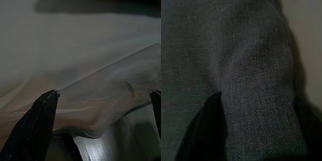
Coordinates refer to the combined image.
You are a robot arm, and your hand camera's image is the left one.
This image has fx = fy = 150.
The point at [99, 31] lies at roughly 18.0 cm from the camera.
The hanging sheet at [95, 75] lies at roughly 18.2 cm from the camera.
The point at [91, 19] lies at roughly 18.0 cm from the camera.
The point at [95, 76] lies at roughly 18.3 cm from the camera.
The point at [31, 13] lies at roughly 16.3 cm from the camera.
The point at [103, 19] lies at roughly 18.4 cm from the camera.
